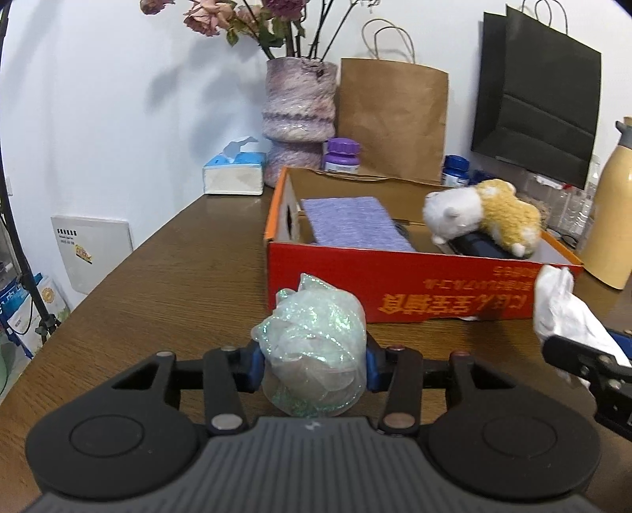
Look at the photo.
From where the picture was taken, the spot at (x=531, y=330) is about 236mm away.
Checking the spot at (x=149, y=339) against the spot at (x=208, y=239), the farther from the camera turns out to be the spot at (x=208, y=239).
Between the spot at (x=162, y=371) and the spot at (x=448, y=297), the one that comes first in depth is the spot at (x=162, y=371).
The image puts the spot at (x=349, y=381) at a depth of 111mm.
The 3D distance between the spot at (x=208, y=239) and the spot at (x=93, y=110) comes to 661mm.
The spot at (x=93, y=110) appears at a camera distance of 562mm.
